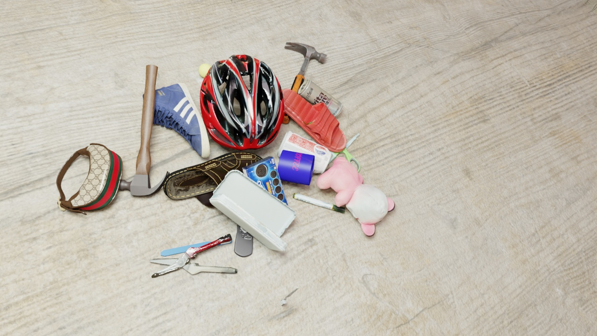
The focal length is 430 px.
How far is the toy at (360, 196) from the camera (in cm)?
114.8
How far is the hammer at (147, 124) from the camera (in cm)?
103.7
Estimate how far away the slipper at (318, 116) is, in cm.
122.6
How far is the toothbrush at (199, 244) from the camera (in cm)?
100.3
